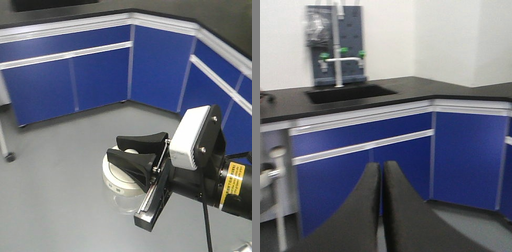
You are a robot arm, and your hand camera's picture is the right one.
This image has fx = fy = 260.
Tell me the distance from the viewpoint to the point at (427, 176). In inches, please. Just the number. 63.6
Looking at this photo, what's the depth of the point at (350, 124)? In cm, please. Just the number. 126.5
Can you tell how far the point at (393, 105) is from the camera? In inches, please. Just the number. 52.8
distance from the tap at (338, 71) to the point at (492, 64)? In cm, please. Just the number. 97.6
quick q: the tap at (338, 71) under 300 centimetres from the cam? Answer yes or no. Yes.
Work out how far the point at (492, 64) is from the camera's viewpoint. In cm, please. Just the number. 159.7
